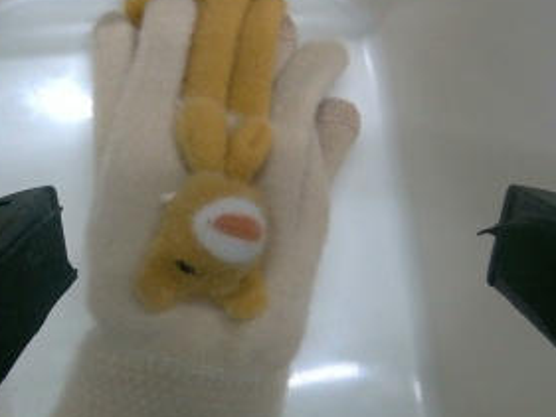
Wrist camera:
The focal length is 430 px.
The direct distance between the surface at (121, 238) and the surface at (467, 147) works out to 134 mm.
The surface at (111, 244) has a depth from the camera of 131 mm.
The nearer to the camera, of the surface at (121, 238) and the surface at (398, 246), is the surface at (121, 238).
The surface at (370, 327) has a depth from the camera of 197 mm.
For the surface at (145, 374) versus the surface at (467, 147), closer to the camera is the surface at (145, 374).
The surface at (145, 374) and the surface at (370, 327) sit about 107 mm from each other.
Measured from the camera, the surface at (151, 295) is 127 mm away.
